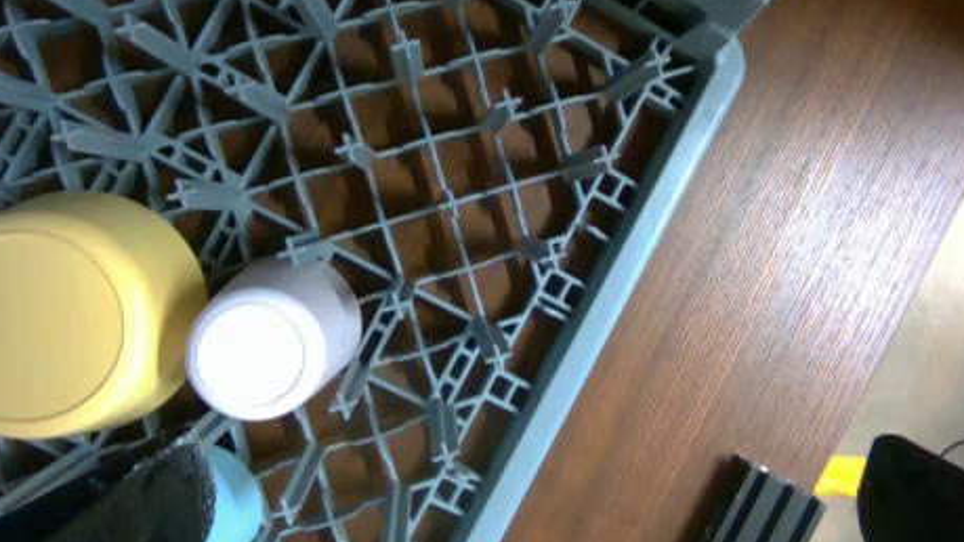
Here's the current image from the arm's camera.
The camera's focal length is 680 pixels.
Give the depth of the light-blue cup relative to the camera. (in cm) A rough figure will do.
Answer:
33 cm
Give the horizontal offset in the image from the fingertips to the light-blue cup. (in cm) A rough figure will do.
Answer:
15 cm left
